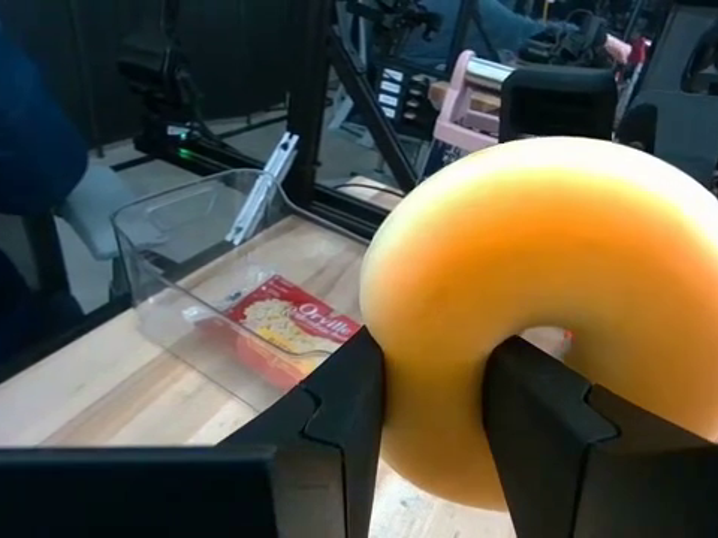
What is the depth value of the plain yellow underside at (561, 254), in metres? 0.079 meters
Depth comparison between the spot at (621, 211) and the spot at (174, 65): which is farther? The spot at (174, 65)
Give me the range from the camera to the spot at (362, 100). [metres] 0.556 meters
What's the camera's distance to the spot at (238, 257), in metres? 0.553 meters
